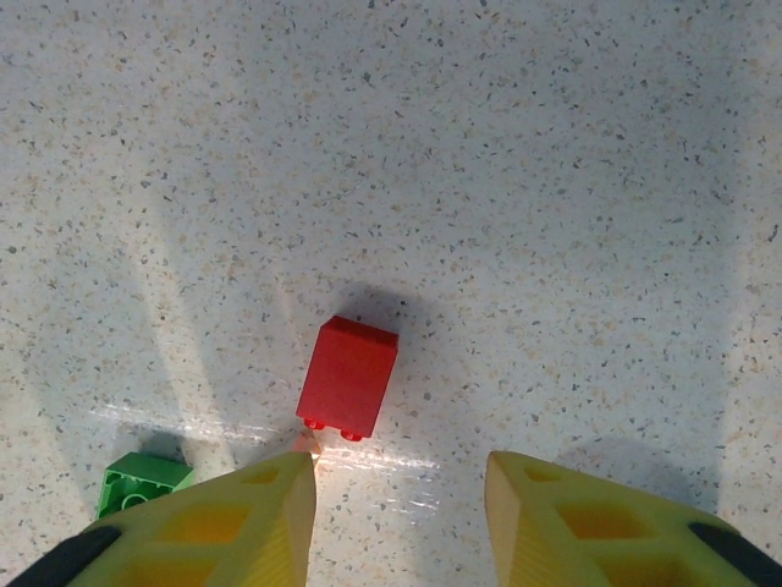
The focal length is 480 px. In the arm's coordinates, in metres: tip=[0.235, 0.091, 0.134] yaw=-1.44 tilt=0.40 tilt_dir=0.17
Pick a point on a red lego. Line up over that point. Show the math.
Red lego: pixel (348, 377)
Spot straight below the gripper: (403, 359)
Error right in the image ≈ -0.020 m
Error up in the image ≈ -0.001 m
Image right, in the arm's axes = (cos(yaw), sin(yaw)) = (cos(-1.44), sin(-1.44)) = (0.130, -0.991)
Image up, in the arm's axes = (-sin(yaw), cos(yaw)) = (0.991, 0.130)
Move = error right × image right + error up × image up = -0.020 × (0.130, -0.991) + (-0.001) × (0.991, 0.130) = (-0.004, 0.020) m
Target = tip + move = (0.235, 0.091) + (-0.004, 0.020) = (0.231, 0.111) m
Length of the move = √((-0.004)² + 0.020²) = 0.02040 m
Lined up before moving (within 0.02 m)? 0.02040 ≥ 0.02, so no
